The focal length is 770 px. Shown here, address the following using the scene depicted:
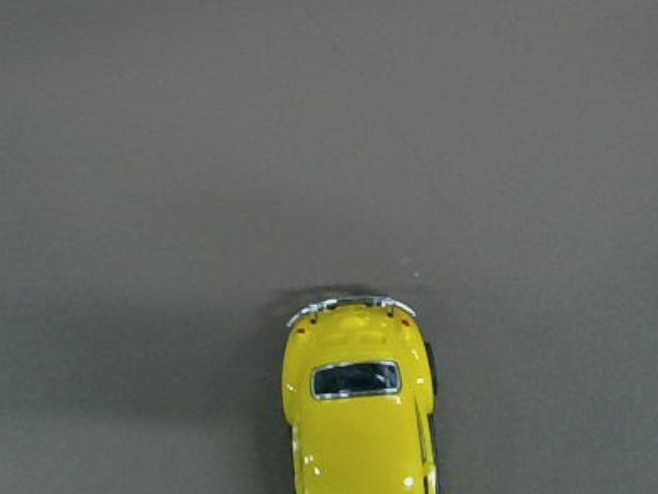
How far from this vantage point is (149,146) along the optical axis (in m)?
0.268

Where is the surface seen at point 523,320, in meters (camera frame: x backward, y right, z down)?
(-0.258, 0.065, 0.025)

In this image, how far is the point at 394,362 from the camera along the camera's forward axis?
0.758 ft

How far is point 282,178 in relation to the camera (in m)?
0.265

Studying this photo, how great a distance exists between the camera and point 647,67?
0.844 feet

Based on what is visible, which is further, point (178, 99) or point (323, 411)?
point (178, 99)

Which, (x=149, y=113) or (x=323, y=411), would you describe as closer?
(x=323, y=411)

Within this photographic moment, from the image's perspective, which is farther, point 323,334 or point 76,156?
point 76,156

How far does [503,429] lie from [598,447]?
0.104 ft

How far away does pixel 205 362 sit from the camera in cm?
26.5

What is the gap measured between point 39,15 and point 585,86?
0.628 ft

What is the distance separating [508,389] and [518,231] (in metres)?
0.053

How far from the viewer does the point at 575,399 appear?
255 millimetres

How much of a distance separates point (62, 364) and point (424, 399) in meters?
0.124

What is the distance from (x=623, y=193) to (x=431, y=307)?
2.95 inches

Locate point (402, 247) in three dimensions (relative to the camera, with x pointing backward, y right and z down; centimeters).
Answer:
(-26.1, 2.5, 0.0)

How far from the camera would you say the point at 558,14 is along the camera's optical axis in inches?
10.23

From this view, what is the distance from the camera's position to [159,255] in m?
0.267

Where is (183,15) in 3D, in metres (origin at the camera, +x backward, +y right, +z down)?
(-0.269, -0.051, -0.081)

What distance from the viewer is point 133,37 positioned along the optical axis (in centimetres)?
27.0

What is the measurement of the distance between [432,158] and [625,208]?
6.6cm
